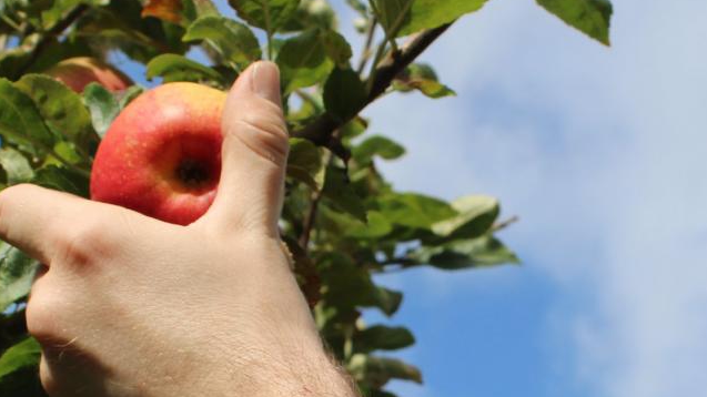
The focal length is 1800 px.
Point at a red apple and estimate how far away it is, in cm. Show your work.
Position in the image: (163, 153)
Edge pixels: (124, 205), (211, 89)
Span in pixels = sqrt((211 - 124)**2 + (205 - 89)**2) = 145 px
True span ~ 6.2 cm
Depth = focal length * true span / span in pixels = 1800 * 6.2 / 145 = 77.0 cm
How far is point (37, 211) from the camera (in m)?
0.715
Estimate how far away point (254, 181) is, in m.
0.707
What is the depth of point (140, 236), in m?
0.688
